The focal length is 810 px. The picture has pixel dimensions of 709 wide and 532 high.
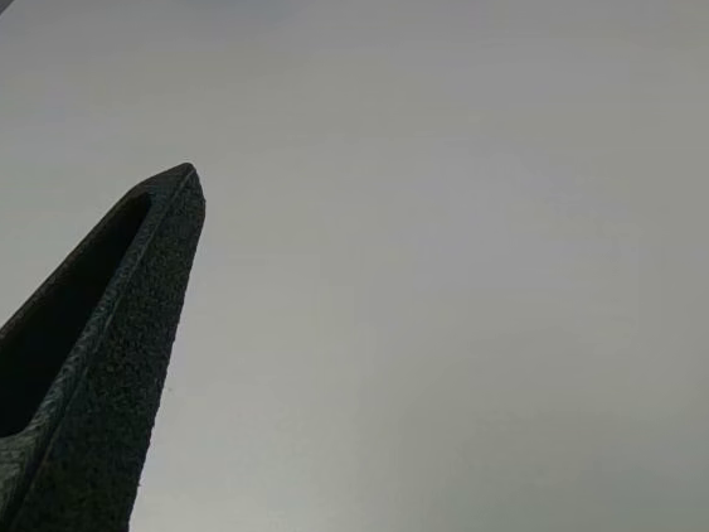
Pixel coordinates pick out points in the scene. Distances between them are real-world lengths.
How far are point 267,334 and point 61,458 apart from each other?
0.659 feet

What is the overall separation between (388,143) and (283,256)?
3.02 inches

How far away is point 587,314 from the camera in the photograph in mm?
268

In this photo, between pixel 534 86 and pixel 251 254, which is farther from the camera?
pixel 534 86

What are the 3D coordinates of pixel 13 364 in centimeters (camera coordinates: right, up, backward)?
(-3.4, -1.0, -8.8)

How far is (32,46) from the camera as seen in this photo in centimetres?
45.5

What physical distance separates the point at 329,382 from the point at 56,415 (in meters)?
0.184

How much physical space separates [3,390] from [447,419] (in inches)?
6.94

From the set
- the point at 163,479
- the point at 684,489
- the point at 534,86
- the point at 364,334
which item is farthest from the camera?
the point at 534,86

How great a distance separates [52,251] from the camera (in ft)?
1.078

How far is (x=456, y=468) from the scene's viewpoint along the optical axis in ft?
0.772

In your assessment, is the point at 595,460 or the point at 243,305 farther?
the point at 243,305

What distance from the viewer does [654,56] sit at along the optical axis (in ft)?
1.232

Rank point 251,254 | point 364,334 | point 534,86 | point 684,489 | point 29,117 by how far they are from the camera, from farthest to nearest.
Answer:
point 29,117 > point 534,86 > point 251,254 > point 364,334 > point 684,489

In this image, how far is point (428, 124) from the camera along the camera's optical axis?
35.8cm

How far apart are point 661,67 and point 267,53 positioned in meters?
0.198

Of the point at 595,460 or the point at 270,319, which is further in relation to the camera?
the point at 270,319

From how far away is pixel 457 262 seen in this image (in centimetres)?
29.3

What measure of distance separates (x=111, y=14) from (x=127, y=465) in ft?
1.390

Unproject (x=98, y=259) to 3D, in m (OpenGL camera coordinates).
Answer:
(-0.030, 0.001, -0.101)

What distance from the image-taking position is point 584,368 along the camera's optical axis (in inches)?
9.93

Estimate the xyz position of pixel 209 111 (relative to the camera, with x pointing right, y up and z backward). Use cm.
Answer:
(-6.6, 7.2, -38.6)

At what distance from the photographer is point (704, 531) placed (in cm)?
21.0
